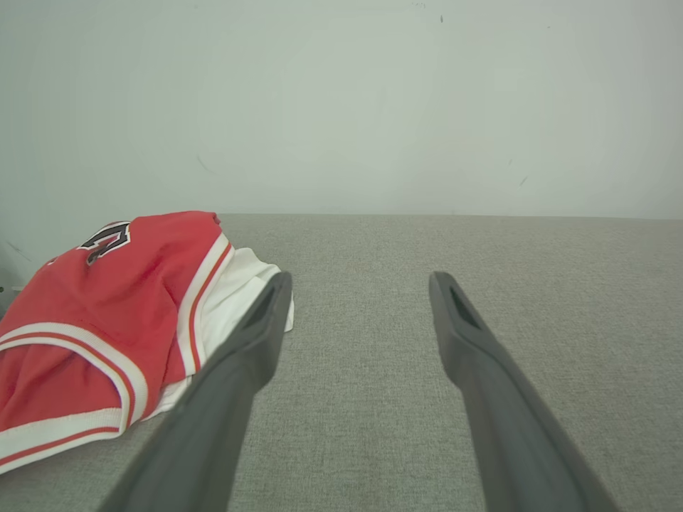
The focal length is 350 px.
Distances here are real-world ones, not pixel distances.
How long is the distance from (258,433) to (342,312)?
0.358 feet

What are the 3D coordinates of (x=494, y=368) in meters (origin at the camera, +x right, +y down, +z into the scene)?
(0.031, 0.023, 0.070)

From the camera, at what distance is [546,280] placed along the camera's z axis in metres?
0.32

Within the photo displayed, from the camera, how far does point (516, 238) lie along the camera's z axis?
0.39 metres

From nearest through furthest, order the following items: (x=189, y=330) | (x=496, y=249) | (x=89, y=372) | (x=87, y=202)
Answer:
(x=89, y=372)
(x=189, y=330)
(x=496, y=249)
(x=87, y=202)

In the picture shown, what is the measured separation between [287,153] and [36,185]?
1.533ft

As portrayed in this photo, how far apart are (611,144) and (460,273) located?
1.494 ft

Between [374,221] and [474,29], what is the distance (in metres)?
0.32

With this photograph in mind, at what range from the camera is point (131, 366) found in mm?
223

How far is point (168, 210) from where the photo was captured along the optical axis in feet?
2.13

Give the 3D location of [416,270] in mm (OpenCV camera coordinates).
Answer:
(72, 14, 333)

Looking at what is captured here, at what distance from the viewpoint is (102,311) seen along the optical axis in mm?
233

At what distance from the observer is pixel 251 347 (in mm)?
77

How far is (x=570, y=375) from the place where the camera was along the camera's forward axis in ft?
0.77

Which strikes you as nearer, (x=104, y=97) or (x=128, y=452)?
(x=128, y=452)

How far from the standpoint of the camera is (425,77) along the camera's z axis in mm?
513

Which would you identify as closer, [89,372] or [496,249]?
[89,372]

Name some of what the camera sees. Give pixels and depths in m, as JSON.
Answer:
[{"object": "jersey", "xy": [108, 313], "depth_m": 0.234}]
